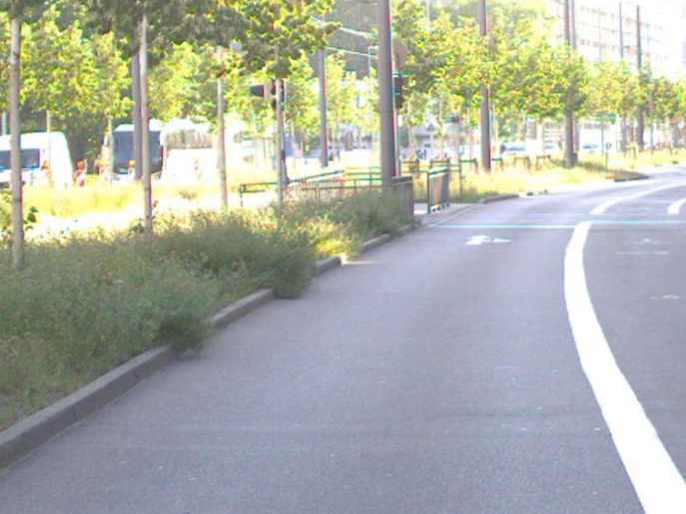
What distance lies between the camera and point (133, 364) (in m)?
24.0

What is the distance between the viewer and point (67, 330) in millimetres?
24229

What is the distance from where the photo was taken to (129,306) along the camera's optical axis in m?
23.1

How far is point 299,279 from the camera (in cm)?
3532

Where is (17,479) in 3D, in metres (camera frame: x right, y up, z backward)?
(-1.52, -1.03, -16.16)

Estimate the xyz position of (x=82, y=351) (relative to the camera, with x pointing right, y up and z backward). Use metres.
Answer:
(-1.74, -0.63, -23.04)

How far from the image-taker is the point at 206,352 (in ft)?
83.7

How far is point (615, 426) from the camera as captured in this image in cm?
1993

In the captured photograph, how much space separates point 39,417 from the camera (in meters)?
19.3

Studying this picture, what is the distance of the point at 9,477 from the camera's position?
1608cm

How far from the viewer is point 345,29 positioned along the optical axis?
57.1m
